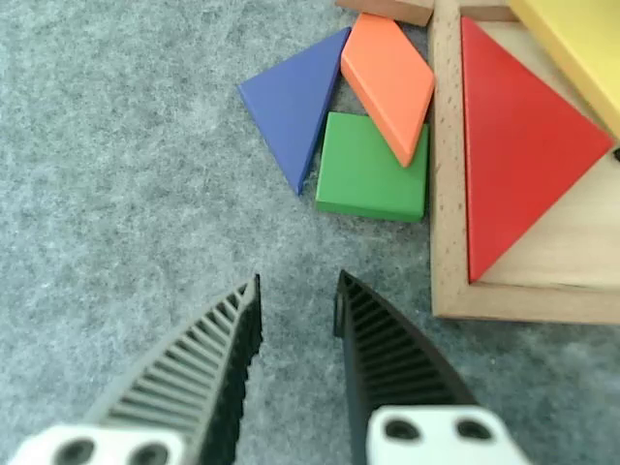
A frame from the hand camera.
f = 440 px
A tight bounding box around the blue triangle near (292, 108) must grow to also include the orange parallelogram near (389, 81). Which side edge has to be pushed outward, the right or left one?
right
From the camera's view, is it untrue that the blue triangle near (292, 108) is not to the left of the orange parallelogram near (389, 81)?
yes
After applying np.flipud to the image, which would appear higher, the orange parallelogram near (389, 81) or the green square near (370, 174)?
the green square
